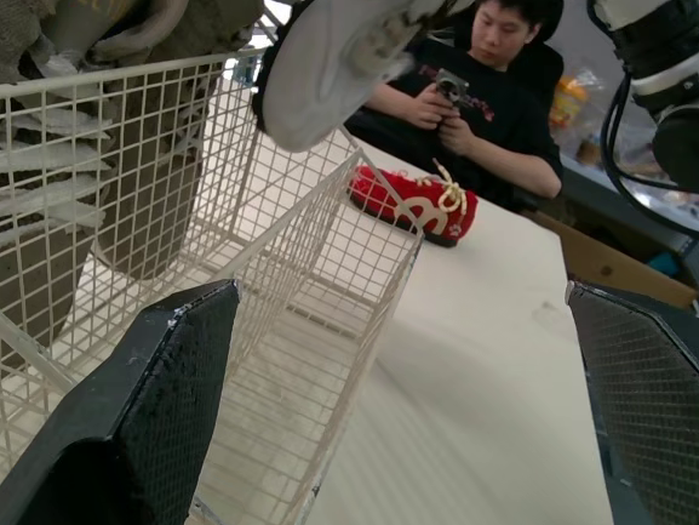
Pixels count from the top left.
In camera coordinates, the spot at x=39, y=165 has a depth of 17.7 cm.
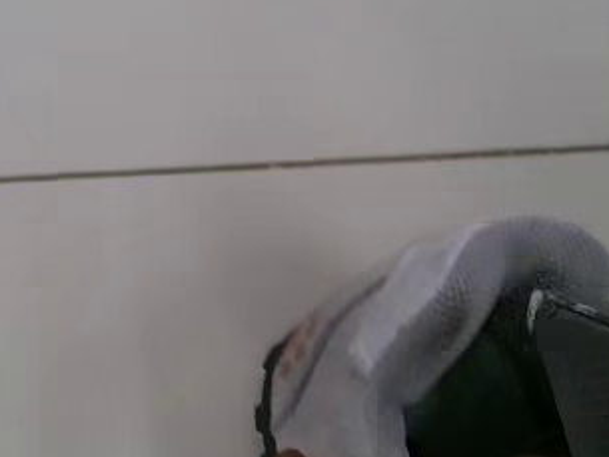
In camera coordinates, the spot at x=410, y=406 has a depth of 13.4 cm.
